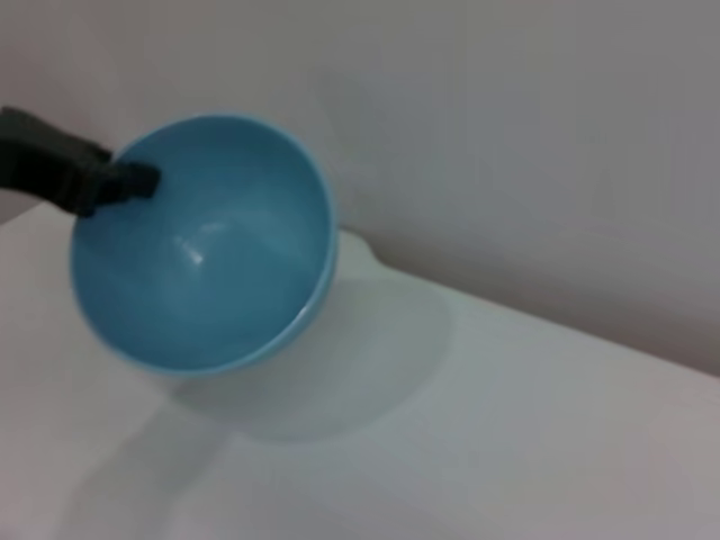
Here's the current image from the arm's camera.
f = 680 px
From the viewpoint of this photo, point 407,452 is 373mm away.
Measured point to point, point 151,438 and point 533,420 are 230mm apart.
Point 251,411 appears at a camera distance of 423mm.
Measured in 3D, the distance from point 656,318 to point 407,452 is 179mm.
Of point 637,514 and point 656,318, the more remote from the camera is point 656,318.
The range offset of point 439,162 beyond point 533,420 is 82mm.
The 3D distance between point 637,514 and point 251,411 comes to 225mm.
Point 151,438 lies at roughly 422mm from the camera.
